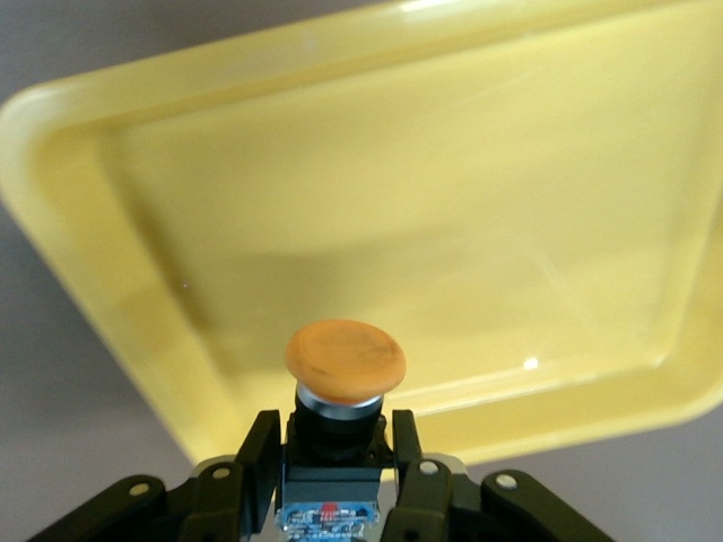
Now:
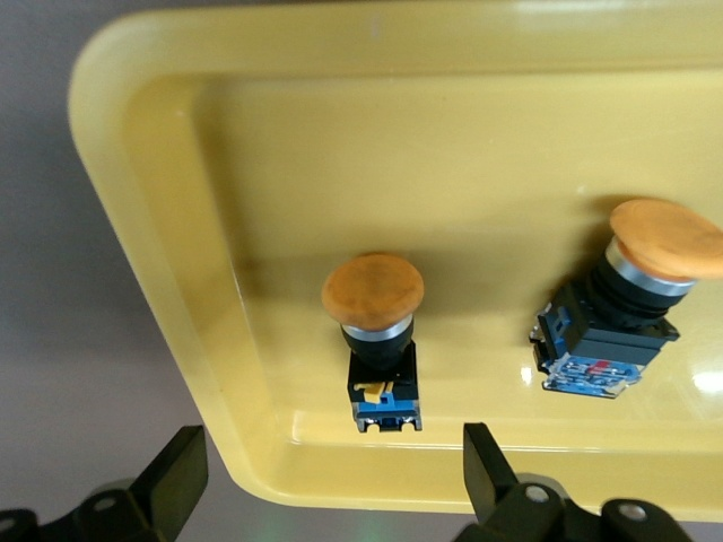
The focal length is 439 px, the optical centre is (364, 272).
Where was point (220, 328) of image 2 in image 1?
[165, 335]
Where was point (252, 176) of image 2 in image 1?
[160, 198]
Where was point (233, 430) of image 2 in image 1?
[199, 431]
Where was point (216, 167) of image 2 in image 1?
[129, 196]
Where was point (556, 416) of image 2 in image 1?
[487, 361]
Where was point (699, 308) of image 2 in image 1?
[563, 235]
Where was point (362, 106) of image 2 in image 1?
[230, 123]
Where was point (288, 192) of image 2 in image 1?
[193, 205]
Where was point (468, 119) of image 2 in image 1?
[316, 116]
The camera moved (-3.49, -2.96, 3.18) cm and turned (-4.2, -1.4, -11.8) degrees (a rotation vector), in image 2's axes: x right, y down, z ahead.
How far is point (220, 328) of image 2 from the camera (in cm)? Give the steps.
In image 1: (165, 335)
Lens distortion: small
Without the rotation = (165, 335) rotated by (4.2, 1.4, 11.8) degrees = (173, 262)
Parallax in y = 262 - 328 = -66 px
Pixels from centre = 262 - 272 = -10 px
Depth = (focal length · move down - pixels from centre · move ahead) / parallax = (439 · (-2.96) - (-10) · 3.18) / (-66) = (-1299.44 - (-31.8)) / (-66) = -1267.64 / (-66) = 19.2 cm
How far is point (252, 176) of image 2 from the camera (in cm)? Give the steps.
In image 1: (160, 198)
Lens distortion: small
Without the rotation = (160, 198) rotated by (4.2, 1.4, 11.8) degrees = (192, 126)
Parallax in x = 192 - 252 = -60 px
Pixels from centre = 192 - 364 = -172 px
Depth = (focal length · move right - pixels from centre · move ahead) / parallax = (439 · (-3.49) - (-172) · 3.18) / (-60) = (-1532.11 - (-546.96)) / (-60) = -985.15 / (-60) = 16.4 cm
